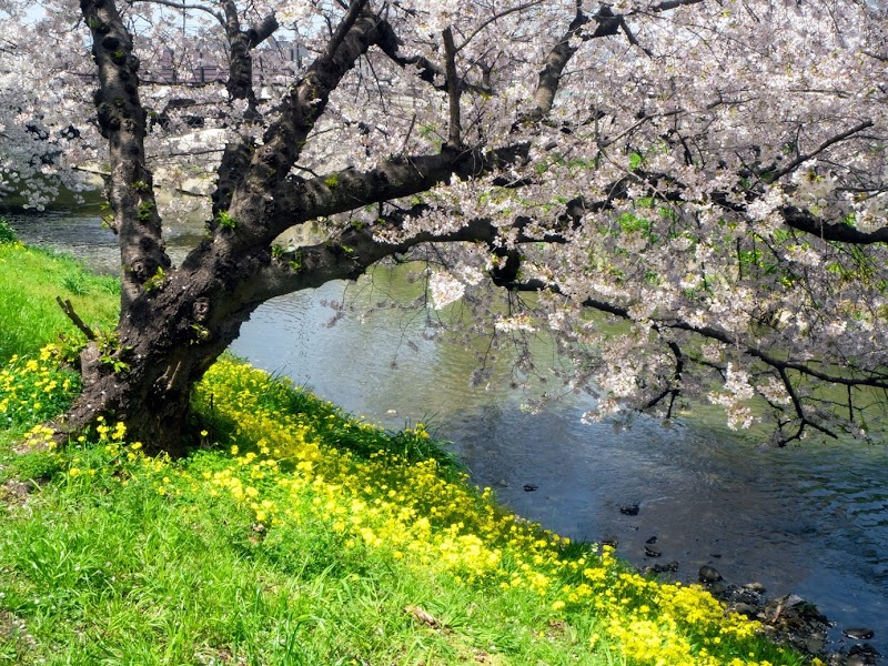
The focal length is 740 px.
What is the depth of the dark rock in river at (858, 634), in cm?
696.5
